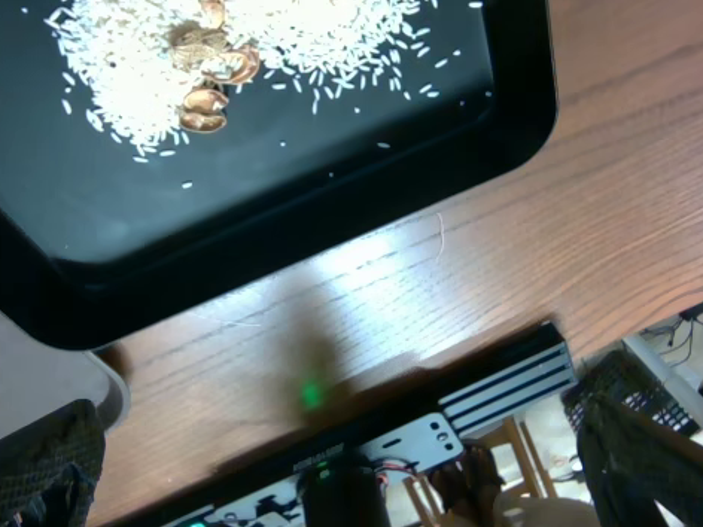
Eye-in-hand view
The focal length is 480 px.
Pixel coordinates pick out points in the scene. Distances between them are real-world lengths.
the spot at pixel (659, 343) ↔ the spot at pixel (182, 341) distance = 185.7cm
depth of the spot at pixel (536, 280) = 34.0cm
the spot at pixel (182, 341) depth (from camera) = 30.6cm
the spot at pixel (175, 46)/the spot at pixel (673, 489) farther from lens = the spot at pixel (175, 46)
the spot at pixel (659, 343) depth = 172.2cm
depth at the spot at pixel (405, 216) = 23.1cm
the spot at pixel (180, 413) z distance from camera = 34.6cm
